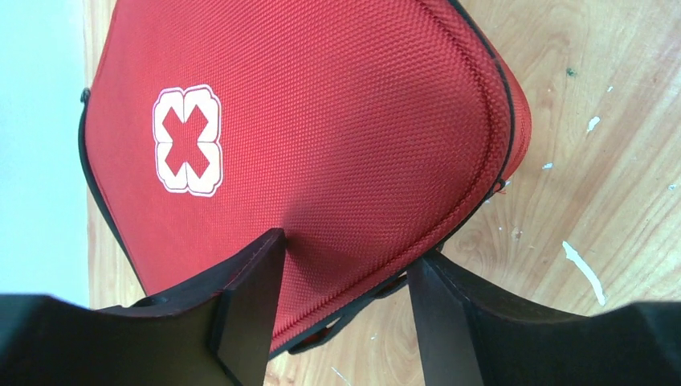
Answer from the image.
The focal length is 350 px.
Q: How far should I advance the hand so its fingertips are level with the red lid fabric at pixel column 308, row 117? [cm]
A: 2 cm
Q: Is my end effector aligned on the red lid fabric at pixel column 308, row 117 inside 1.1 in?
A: no
